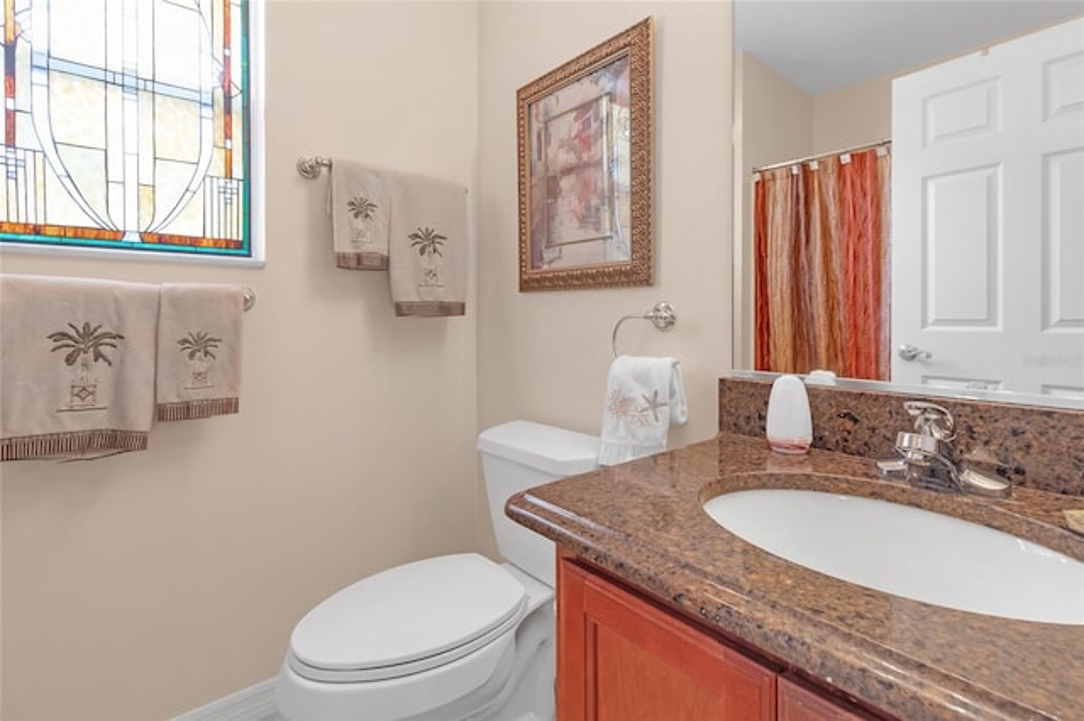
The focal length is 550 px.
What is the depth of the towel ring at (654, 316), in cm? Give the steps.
Edges: (610, 341), (673, 309)
Physical span ~ 16.8 cm
Span in the image = sqrt((673 - 610)**2 + (341 - 309)**2) = 71 px
Distance = focal length * physical span / span in the image = 550 * 16.8 / 71 = 130.1 cm
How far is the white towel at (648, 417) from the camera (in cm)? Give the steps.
Edges: (627, 355), (627, 461)
Physical span ~ 23.4 cm
Span in the image = 461 - 355 = 106 px
Distance = focal length * physical span / span in the image = 550 * 23.4 / 106 = 121.4 cm
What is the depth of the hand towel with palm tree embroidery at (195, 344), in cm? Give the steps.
Edges: (202, 285), (197, 418)
Physical span ~ 31.6 cm
Span in the image = sqrt((202 - 197)**2 + (418 - 285)**2) = 133 px
Distance = focal length * physical span / span in the image = 550 * 31.6 / 133 = 130.7 cm
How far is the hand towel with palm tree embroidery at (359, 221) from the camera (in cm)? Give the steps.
Edges: (358, 163), (361, 269)
Physical span ~ 29.8 cm
Span in the image = sqrt((361 - 358)**2 + (269 - 163)**2) = 106 px
Distance = focal length * physical span / span in the image = 550 * 29.8 / 106 = 154.6 cm
